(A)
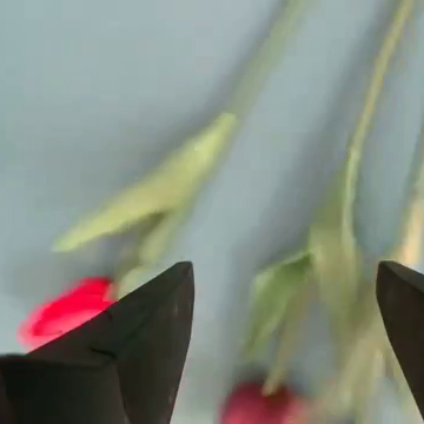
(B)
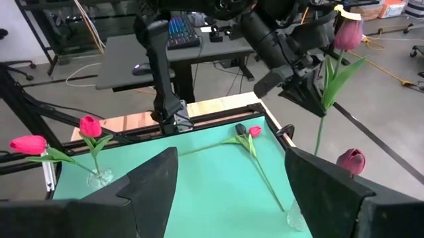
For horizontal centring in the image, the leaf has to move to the left.
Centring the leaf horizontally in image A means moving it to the left.
